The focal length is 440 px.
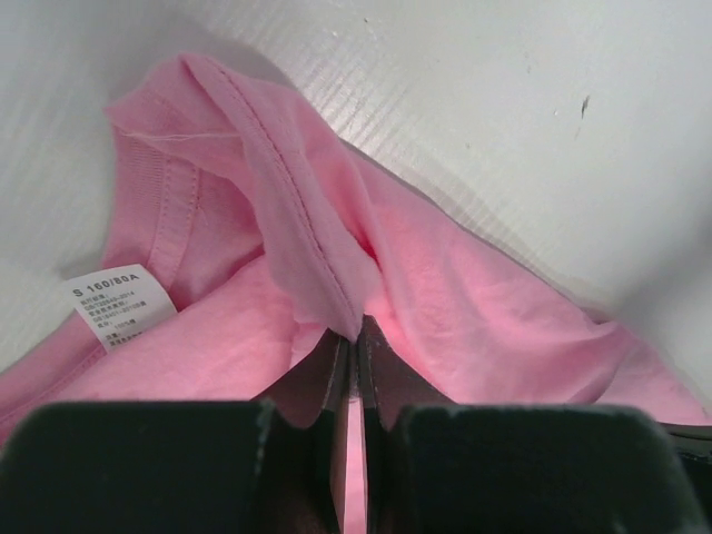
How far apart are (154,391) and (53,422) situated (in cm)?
16.2

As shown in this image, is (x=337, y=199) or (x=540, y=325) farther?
(x=540, y=325)

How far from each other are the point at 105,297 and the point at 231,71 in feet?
0.298

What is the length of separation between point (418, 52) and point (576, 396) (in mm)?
201

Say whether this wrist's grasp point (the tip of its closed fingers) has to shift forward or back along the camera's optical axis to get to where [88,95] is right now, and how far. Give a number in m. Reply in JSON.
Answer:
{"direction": "back", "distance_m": 0.027}

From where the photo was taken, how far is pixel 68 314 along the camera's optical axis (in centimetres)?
15.6

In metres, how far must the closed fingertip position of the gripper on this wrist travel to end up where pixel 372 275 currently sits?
0.024

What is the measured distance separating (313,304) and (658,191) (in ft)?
0.568

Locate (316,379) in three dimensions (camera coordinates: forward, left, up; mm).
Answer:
(89, 9, -22)

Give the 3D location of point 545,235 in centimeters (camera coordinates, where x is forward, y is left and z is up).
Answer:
(19.9, -8.5, 1.8)

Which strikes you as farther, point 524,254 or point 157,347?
point 524,254

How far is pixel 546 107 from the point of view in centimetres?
16.5

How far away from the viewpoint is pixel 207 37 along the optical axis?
0.398 feet

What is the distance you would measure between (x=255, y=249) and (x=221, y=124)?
0.047m

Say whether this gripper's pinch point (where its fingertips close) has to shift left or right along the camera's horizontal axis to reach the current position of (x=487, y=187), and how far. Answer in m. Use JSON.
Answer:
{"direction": "right", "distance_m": 0.054}

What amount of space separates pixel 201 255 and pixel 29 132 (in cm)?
6.0

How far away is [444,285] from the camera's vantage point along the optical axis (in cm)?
18.5

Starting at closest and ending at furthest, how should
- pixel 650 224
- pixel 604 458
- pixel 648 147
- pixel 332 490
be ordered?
pixel 604 458 < pixel 332 490 < pixel 648 147 < pixel 650 224

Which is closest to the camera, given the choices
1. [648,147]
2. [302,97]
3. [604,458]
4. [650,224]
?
[604,458]

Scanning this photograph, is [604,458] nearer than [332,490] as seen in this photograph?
Yes

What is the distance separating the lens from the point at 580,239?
0.206 metres

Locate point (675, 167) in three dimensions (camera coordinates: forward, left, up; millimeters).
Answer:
(198, -145, 49)

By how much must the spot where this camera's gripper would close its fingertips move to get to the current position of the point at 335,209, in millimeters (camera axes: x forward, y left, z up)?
(4, 7, 40)

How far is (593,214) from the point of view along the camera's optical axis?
200 millimetres

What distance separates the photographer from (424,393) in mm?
81

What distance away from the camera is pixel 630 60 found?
16.4cm

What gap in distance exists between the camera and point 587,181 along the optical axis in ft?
0.620
